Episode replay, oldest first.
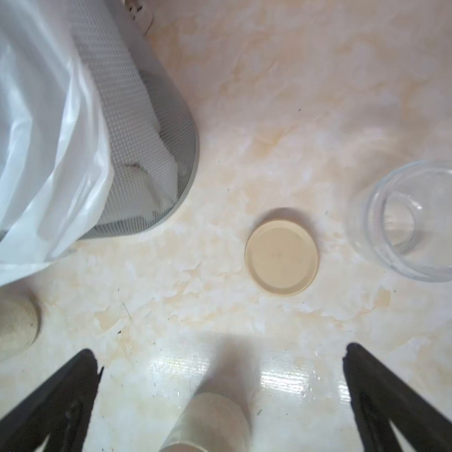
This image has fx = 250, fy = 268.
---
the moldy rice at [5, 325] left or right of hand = Left
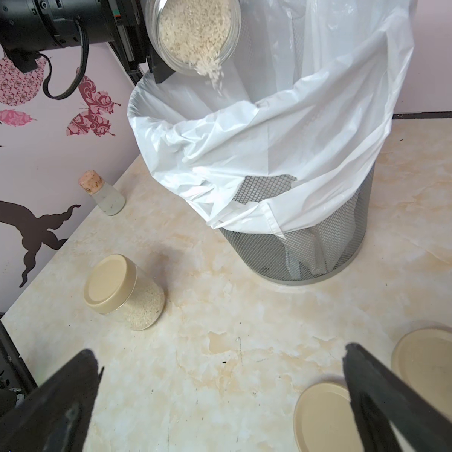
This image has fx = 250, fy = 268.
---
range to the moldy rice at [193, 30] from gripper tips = 251 mm
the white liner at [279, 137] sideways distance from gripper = 39 mm right
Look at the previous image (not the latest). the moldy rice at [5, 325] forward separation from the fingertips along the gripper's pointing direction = 182 mm
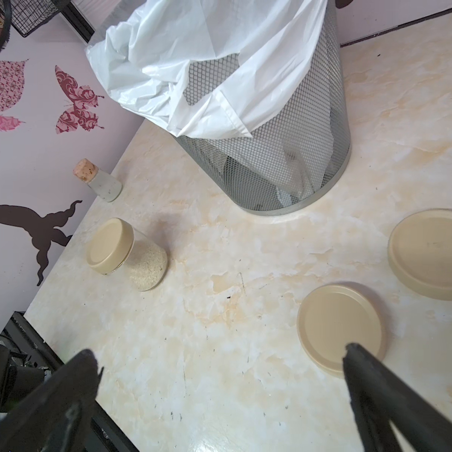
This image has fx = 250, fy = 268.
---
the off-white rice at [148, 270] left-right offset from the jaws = 125 mm left
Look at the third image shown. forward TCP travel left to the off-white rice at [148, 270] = 278 mm
